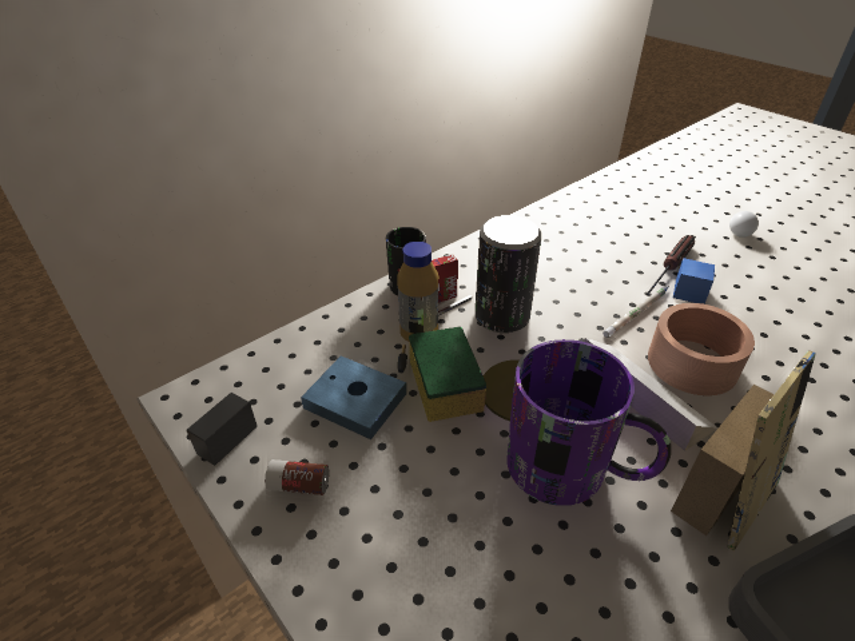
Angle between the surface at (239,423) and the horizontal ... 90 deg
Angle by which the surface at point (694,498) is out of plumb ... 0 deg
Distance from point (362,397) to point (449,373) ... 9.0 cm
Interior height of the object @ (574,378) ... 10.5 cm
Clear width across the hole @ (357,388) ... 2.0 cm
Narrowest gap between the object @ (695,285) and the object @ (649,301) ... 0.7 cm
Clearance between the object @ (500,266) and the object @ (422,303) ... 4.7 cm
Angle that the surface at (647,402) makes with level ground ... 90 deg
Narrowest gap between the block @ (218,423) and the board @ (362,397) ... 4.7 cm
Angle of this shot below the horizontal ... 40 deg
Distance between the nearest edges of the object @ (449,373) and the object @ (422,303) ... 2.5 cm
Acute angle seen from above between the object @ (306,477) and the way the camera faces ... 83 deg
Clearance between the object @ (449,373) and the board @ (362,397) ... 1.2 cm
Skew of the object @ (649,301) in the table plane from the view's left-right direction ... 42 deg
